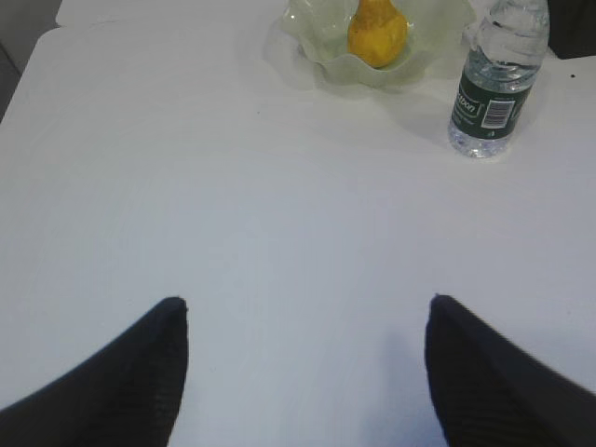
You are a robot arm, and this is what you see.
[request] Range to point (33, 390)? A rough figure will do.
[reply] 13 inches
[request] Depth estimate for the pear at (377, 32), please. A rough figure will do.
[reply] 19 inches
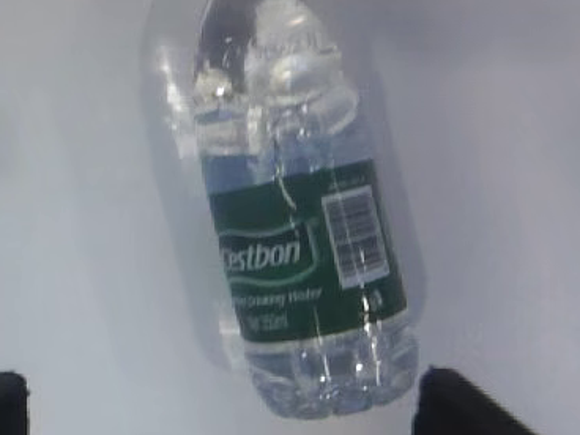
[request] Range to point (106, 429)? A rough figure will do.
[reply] 12 inches
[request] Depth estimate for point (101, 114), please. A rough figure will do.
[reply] 12 inches
